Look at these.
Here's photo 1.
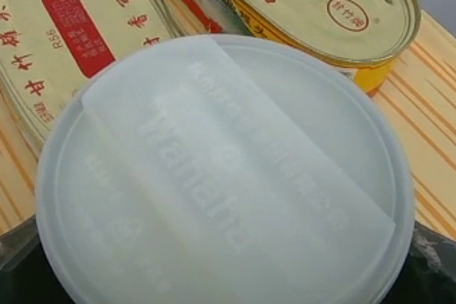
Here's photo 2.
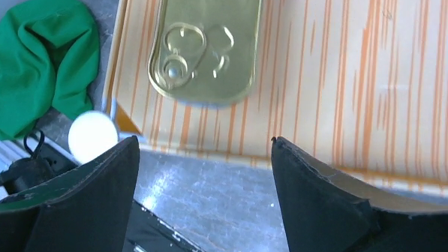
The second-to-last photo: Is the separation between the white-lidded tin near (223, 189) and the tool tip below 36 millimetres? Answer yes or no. no
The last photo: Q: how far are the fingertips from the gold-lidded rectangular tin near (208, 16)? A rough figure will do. Approximately 68 millimetres.
